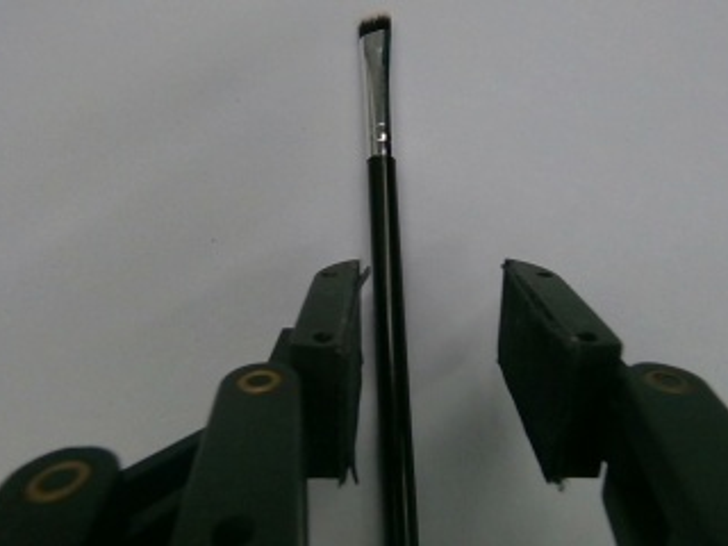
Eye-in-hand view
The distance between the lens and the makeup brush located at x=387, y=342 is five inches.
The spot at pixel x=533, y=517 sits four inches from the camera.
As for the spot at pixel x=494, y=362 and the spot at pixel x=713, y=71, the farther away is the spot at pixel x=713, y=71.
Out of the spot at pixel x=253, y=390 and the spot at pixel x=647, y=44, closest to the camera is the spot at pixel x=253, y=390.
